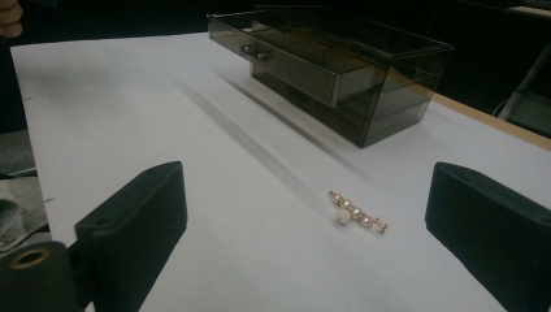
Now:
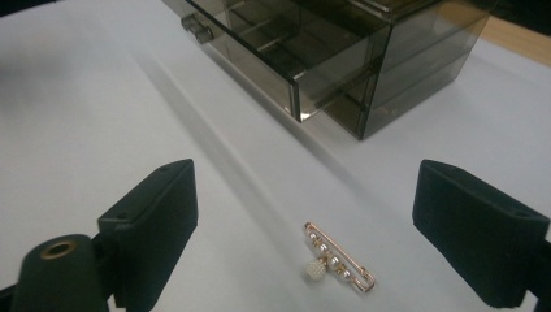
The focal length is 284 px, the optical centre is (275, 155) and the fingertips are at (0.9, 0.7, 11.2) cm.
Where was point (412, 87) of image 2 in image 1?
[396, 115]
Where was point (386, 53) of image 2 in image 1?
[385, 81]
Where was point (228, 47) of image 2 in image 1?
[279, 64]
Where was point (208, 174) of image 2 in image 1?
[247, 158]
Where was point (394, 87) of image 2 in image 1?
[386, 109]
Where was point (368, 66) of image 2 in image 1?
[373, 87]
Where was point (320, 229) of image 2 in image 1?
[340, 194]
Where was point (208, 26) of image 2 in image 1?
[264, 51]
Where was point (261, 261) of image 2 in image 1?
[298, 212]
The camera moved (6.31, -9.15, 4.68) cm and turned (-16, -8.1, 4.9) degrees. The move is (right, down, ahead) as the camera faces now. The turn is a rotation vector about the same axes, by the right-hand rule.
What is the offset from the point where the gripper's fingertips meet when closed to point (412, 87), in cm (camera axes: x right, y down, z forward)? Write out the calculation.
Match in image 1: (396, 115)
Lens distortion: small
Without the rotation = (396, 115) rotated by (16, 8.1, -4.9) degrees = (453, 7)
Parallax in y = 7 − 87 = -80 px
Pixels from centre = 7 − 155 = -148 px
Depth = (focal length × move down − pixels from centre × move ahead) ÷ parallax = (284 × (-9.15) − (-148) × 4.68) ÷ (-80) = (-2598.6 − (-692.64)) ÷ (-80) = -1905.96 ÷ (-80) = 23.8 cm
Right of the camera ≈ 11.7 cm
Down from the camera ≈ -5.8 cm
Offset = (right, down, depth) − fingertips = (11.7, -5.8, 23.8) − (0.9, 0.7, 11.2) = (10.8, -6.5, 12.6) cm
Between the fingers? no
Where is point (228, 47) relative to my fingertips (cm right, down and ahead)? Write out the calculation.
Match in image 1: (279, 64)
Lens distortion: small
Without the rotation = (279, 64) rotated by (16, 8.1, -4.9) degrees = (310, -38)
Parallax in y = -38 − 47 = -85 px
Pixels from centre = -38 − 155 = -193 px
Depth = (focal length × move down − pixels from centre × move ahead) ÷ parallax = (284 × (-9.15) − (-193) × 4.68) ÷ (-85) = (-2598.6 − (-903.24)) ÷ (-85) = -1695.36 ÷ (-85) = 19.9 cm
Right of the camera = (x − centre x) × depth ÷ focal length = (228 − 275) × 19.9 ÷ 284 = -3.3 cm
Down from the camera = (y − centre y) × depth ÷ focal length = (47 − 155) × 19.9 ÷ 284 = -7.6 cm
Offset = (right, down, depth) − fingertips = (-3.3, -7.6, 19.9) − (0.9, 0.7, 11.2) = (-4.2, -8.3, 8.7) cm
Between the fingers? no
